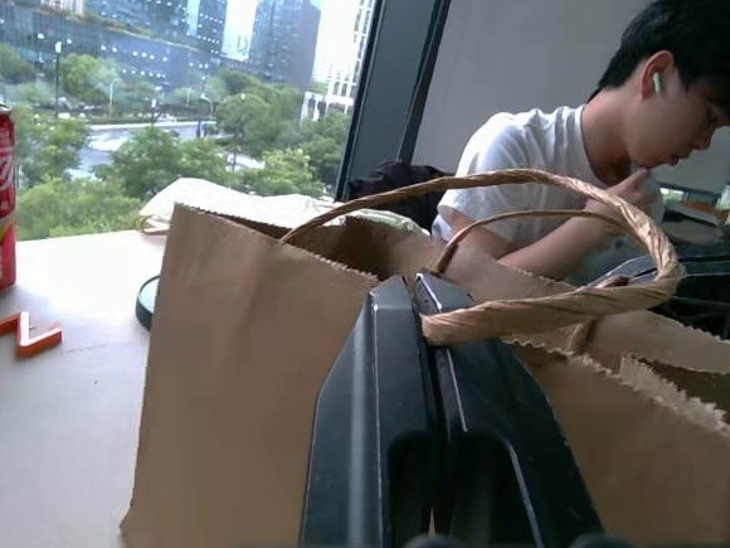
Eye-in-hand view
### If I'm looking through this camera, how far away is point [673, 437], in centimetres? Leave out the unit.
8.0

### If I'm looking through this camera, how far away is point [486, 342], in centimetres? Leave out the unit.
7.0

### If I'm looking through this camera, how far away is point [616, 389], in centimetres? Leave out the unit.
8.6

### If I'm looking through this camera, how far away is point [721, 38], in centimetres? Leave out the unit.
72.6

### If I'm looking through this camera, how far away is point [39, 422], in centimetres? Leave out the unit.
28.6

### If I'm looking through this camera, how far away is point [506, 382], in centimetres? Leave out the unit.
6.5

